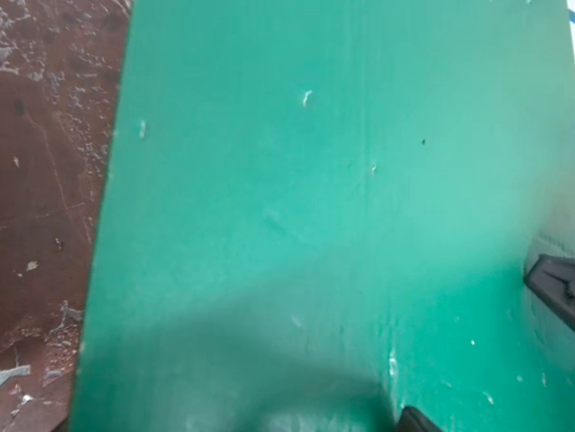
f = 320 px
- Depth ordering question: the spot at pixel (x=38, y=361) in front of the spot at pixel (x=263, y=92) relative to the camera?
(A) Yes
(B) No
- (B)
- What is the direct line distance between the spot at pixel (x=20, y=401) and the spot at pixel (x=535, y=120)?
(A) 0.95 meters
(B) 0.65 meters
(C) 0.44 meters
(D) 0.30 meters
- (D)
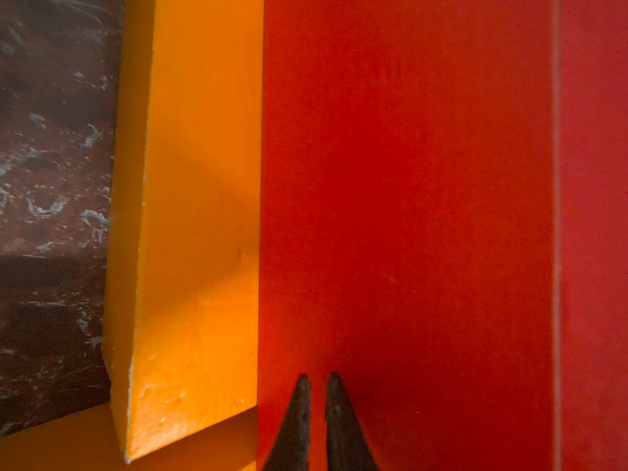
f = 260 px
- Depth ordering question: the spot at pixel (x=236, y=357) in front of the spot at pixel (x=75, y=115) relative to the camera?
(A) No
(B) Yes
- (B)
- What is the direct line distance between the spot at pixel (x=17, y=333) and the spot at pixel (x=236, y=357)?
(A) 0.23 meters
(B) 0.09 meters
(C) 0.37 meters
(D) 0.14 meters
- (D)
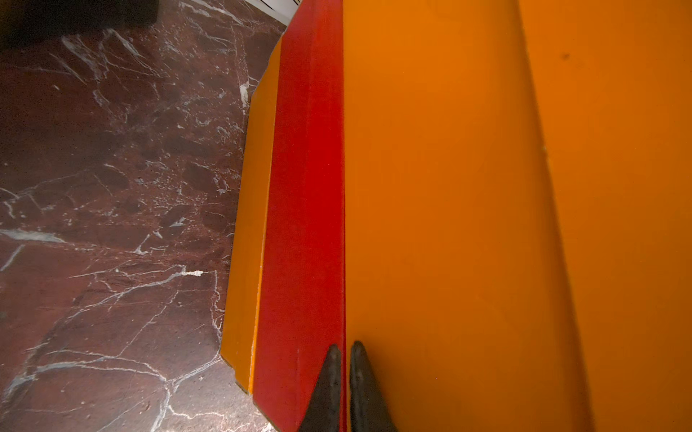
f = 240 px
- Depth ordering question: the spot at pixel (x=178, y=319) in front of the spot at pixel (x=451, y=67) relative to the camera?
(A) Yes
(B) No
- (B)
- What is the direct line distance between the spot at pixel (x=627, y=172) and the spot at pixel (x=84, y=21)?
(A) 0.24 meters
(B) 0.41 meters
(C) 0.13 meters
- (B)
